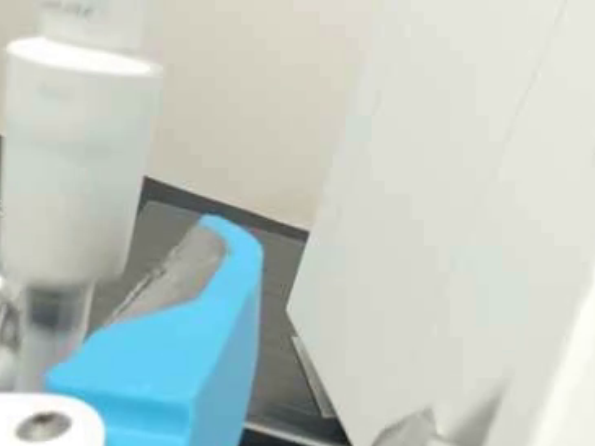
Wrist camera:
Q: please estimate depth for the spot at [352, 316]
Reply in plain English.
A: The camera is 0.449 metres from the spot at [352, 316].
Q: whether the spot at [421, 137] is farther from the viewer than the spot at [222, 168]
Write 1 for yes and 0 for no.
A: 0
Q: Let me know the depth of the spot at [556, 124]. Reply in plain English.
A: I'd say 0.297 metres.
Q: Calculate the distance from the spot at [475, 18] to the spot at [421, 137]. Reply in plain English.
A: Best guess: 0.070 metres.
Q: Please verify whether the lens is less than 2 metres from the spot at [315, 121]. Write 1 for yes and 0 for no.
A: 1
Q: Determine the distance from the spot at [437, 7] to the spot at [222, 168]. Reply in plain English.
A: Around 0.737 metres, point to point.
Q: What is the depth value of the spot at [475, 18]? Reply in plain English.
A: The depth is 0.354 metres.
